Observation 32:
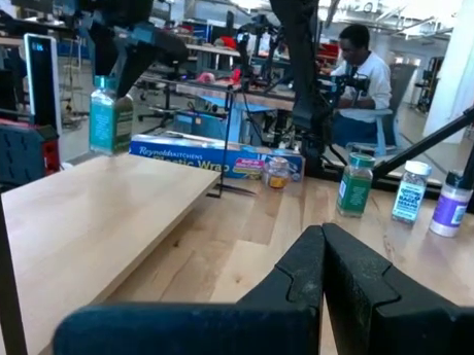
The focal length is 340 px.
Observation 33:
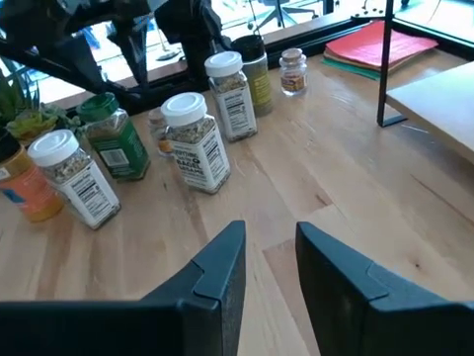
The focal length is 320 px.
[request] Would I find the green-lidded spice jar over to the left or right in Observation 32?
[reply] right
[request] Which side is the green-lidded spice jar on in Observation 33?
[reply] left
